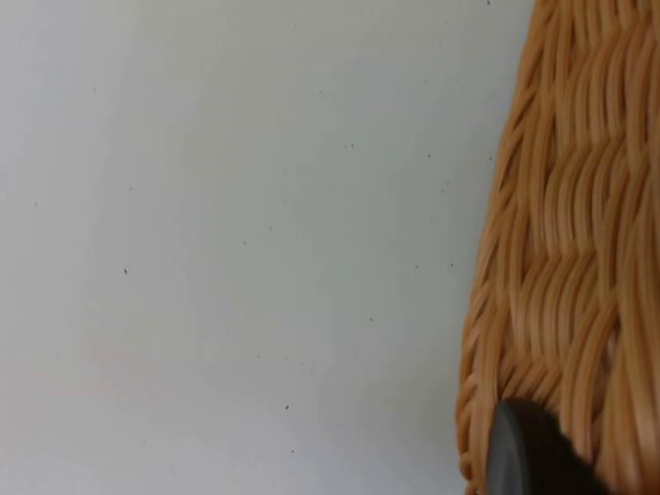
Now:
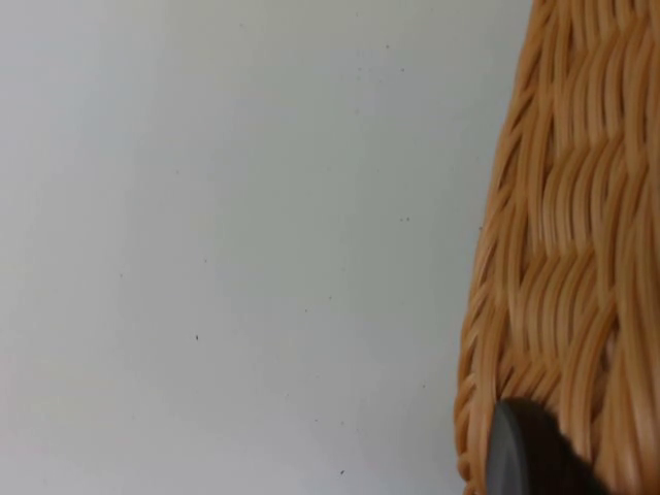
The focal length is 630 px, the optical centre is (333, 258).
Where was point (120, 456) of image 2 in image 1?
[42, 396]
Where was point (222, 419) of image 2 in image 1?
[154, 355]
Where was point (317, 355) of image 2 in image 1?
[255, 286]
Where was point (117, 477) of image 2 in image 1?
[40, 418]
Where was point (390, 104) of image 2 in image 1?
[329, 16]
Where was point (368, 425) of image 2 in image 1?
[312, 357]
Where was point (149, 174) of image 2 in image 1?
[58, 90]
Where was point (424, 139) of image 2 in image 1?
[366, 56]
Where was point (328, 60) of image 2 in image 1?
out of view
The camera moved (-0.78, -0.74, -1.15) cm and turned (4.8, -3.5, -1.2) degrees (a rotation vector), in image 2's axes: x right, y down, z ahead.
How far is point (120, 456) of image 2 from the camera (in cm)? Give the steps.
Match in image 1: (42, 396)
Lens distortion: small
With the camera's turn undone = (42, 396) rotated by (-4.8, 3.5, 1.2) degrees = (79, 442)
Shift in x = 79 − 120 = -41 px
Pixels from centre = 79 − 333 = -254 px
Depth = (focal length × move right − pixels from centre × move ahead) ÷ shift = (630 × (-0.78) − (-254) × (-1.15)) ÷ (-41) = (-491.4 − 292.1) ÷ (-41) = -783.5 ÷ (-41) = 19.1 cm
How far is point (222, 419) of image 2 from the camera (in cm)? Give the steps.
Match in image 1: (154, 355)
Lens distortion: small
With the camera's turn undone = (154, 355) rotated by (-4.8, 3.5, 1.2) degrees = (190, 405)
Shift in x = 190 − 222 = -32 px
Pixels from centre = 190 − 333 = -143 px
Depth = (focal length × move right − pixels from centre × move ahead) ÷ shift = (630 × (-0.78) − (-143) × (-1.15)) ÷ (-32) = (-491.4 − 164.45) ÷ (-32) = -655.85 ÷ (-32) = 20.5 cm
